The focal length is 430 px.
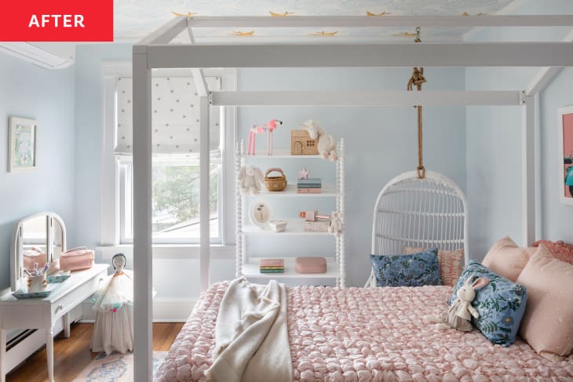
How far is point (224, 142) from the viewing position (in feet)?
12.1

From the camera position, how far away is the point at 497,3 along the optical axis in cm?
281

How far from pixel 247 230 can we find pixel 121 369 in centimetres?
129

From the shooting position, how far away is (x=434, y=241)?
127 inches

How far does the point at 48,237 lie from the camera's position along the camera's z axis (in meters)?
3.20

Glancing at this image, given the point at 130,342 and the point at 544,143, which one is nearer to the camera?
the point at 544,143

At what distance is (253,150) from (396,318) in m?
1.81

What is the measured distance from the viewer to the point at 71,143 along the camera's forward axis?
3.63 metres

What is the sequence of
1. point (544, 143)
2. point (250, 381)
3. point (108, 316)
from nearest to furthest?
point (250, 381) → point (544, 143) → point (108, 316)

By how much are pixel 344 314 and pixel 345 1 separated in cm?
196

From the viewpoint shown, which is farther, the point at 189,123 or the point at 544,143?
the point at 189,123

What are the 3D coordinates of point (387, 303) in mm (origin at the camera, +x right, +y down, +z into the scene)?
(547, 608, 2309)

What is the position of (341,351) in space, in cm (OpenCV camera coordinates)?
(22, 64, 168)

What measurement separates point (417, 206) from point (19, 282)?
3074mm

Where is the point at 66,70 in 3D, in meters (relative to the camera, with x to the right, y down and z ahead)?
(-1.84, -1.01, 3.55)

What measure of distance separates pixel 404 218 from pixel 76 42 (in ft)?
10.1

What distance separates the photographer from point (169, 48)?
131cm

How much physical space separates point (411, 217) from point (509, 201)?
2.72 ft

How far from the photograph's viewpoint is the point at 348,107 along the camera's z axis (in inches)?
144

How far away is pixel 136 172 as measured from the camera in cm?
129

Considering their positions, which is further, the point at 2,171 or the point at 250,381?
the point at 2,171

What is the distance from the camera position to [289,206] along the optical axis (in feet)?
12.1

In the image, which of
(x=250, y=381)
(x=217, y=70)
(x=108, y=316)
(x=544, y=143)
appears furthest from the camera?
(x=217, y=70)
